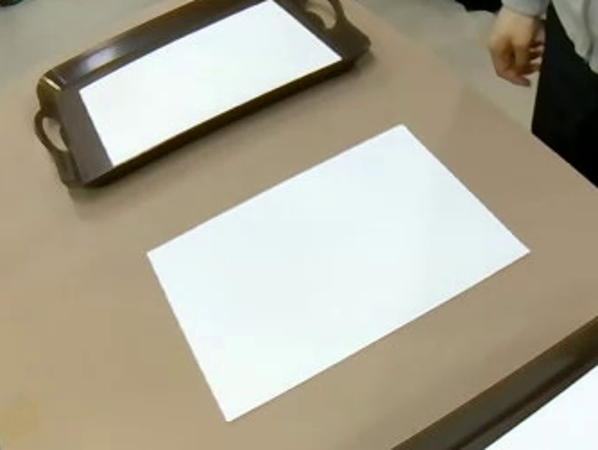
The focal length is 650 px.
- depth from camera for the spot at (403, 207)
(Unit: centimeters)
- 59.9 cm
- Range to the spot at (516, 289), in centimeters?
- 51.7 cm
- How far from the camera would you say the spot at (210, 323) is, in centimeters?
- 55.7 cm
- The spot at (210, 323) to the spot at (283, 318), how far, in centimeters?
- 6.6 cm
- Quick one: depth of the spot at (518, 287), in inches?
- 20.4 in
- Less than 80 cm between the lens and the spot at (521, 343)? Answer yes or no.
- Yes
